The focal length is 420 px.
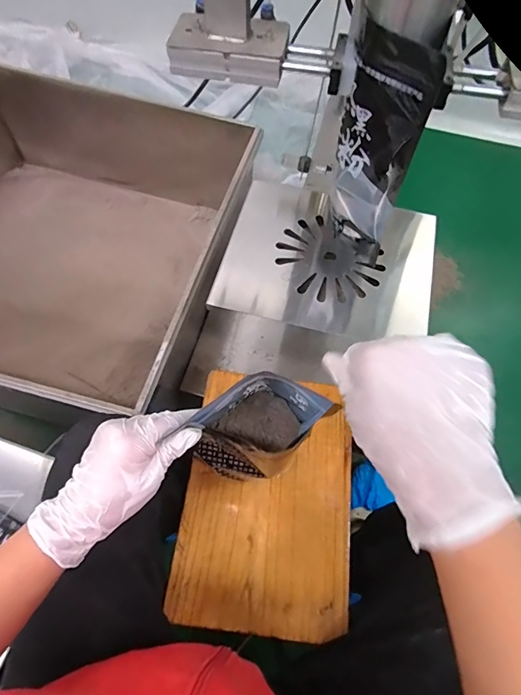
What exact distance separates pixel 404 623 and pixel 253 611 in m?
0.17

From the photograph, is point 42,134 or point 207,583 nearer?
point 207,583

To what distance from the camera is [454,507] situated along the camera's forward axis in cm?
20.5

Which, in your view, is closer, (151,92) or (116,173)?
(116,173)

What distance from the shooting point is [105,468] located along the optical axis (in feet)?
1.01

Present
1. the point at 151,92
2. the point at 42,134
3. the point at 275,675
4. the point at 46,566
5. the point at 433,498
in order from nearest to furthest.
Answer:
the point at 433,498 → the point at 46,566 → the point at 275,675 → the point at 42,134 → the point at 151,92

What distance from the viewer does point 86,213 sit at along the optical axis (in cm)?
121.6

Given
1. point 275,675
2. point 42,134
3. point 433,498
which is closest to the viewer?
point 433,498

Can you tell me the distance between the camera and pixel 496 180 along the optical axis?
1.18 metres

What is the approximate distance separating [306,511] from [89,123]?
1.15 m

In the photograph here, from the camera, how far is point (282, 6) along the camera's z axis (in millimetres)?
775

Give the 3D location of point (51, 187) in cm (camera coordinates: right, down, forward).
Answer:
(-62.3, -47.8, 124.3)

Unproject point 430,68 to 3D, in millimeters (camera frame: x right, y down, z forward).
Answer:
(136, -223, 333)

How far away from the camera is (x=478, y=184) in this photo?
1.21 meters

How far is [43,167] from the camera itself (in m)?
1.29

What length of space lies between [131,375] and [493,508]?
877 millimetres

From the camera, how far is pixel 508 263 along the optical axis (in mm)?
1221

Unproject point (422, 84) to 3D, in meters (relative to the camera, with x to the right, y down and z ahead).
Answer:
(0.135, -0.218, 0.345)

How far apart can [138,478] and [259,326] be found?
66.0 cm

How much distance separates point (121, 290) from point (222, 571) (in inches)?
32.40

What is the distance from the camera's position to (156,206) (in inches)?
49.35

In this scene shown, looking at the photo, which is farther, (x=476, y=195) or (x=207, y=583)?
(x=476, y=195)

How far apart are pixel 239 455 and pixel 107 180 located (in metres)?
1.17
